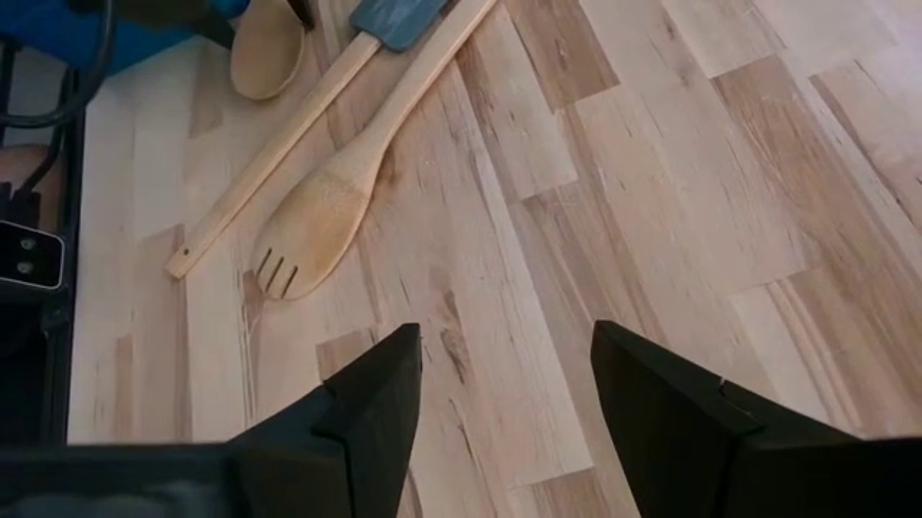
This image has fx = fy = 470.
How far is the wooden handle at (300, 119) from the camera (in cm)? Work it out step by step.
True span ≈ 21.7 cm
Opposite edges: (170, 273), (371, 36)
Apparent span = √((371 - 170)² + (273 - 36)²) = 311 px
Distance = focal length · true span / apparent span = 470 · 21.7 / 311 = 32.8 cm
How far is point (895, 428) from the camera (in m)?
0.19
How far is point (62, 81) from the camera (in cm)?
42.1
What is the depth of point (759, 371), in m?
0.21
